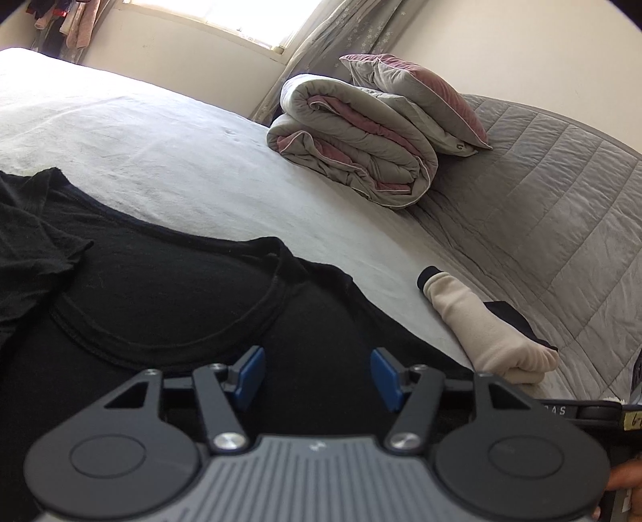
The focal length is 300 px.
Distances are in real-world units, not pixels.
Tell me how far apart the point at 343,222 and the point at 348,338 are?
297mm

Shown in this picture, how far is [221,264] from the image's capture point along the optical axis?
0.213 m

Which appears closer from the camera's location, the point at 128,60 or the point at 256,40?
the point at 128,60

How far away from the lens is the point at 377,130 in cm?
75.6

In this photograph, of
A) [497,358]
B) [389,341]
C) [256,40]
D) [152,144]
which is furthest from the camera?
[256,40]

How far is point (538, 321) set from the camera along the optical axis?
0.517 metres

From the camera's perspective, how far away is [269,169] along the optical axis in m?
0.521

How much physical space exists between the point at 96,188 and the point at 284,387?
22.5 centimetres

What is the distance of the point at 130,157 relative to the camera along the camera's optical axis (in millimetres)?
280

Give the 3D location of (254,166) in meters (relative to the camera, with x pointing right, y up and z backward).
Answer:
(-0.109, 0.205, -0.491)

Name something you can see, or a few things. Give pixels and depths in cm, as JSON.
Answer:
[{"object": "quilted headboard", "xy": [541, 200], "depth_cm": 63.0}, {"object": "black T-shirt", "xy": [168, 297], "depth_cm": 15.8}, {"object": "pillow", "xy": [413, 92], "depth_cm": 70.7}, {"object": "rolled grey-pink duvet", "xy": [361, 148], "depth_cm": 77.9}]

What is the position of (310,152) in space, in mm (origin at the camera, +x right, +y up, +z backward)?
(-16, 344, -744)

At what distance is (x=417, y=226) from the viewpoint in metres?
0.837

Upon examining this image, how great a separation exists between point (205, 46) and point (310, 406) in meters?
2.345

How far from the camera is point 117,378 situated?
103mm

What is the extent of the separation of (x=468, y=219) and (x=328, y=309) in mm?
745

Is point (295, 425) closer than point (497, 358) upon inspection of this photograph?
Yes

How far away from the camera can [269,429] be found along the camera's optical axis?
12.5 cm
